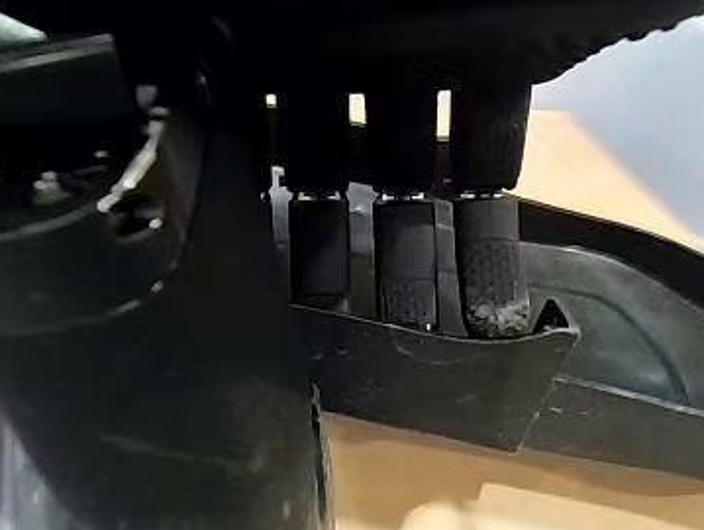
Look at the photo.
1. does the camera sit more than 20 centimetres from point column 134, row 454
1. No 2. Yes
1.
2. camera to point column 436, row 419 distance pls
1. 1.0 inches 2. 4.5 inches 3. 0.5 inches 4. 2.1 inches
2.
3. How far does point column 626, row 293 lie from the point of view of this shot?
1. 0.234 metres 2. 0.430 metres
1.
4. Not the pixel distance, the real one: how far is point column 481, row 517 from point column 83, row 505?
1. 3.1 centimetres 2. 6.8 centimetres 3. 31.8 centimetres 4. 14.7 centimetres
4.
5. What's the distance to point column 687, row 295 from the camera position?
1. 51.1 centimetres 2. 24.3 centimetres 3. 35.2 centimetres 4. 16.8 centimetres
2.
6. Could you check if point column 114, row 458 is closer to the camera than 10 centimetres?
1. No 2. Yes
2.
